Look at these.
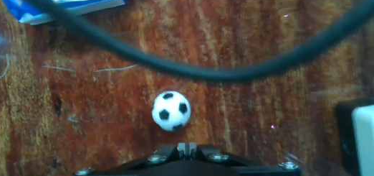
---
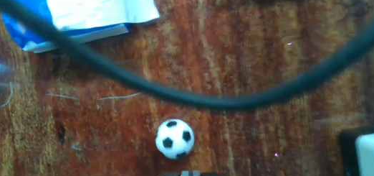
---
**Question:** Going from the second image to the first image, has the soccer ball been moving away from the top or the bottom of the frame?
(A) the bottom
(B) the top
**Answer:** A

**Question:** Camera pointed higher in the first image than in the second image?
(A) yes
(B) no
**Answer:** B

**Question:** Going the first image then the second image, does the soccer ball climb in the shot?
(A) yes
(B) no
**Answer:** B

